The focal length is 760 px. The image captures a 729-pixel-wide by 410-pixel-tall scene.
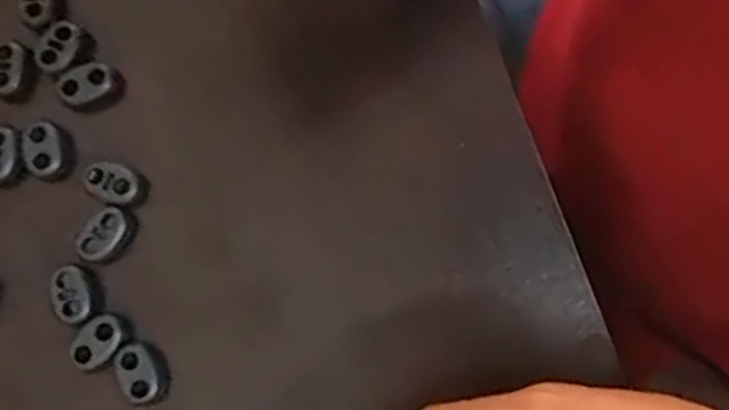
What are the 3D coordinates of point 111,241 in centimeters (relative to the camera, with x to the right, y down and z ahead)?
(-8.8, 1.3, 28.5)

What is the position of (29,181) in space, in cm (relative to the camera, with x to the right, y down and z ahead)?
(-12.1, -0.9, 29.9)

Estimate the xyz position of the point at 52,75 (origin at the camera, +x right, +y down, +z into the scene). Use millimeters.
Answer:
(-112, -48, 297)

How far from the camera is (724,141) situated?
0.22 meters

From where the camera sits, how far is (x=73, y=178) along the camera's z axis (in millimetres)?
296

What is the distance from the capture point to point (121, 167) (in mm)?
291

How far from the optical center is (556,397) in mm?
185

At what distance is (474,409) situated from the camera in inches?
7.67

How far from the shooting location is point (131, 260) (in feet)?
0.96

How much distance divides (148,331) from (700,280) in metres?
0.20

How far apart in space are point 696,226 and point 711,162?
0.04 meters

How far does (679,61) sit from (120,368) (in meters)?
0.21

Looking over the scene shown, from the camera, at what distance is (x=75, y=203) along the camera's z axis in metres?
0.29

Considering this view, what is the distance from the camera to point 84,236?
285 mm

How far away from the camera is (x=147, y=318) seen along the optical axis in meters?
0.29
